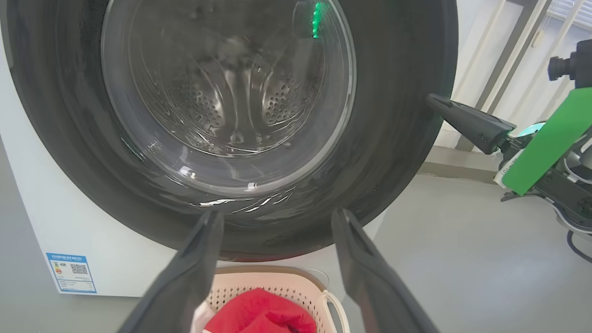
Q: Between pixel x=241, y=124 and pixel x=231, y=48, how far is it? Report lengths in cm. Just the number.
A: 10.4
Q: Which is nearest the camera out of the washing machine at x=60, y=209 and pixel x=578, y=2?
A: washing machine at x=60, y=209
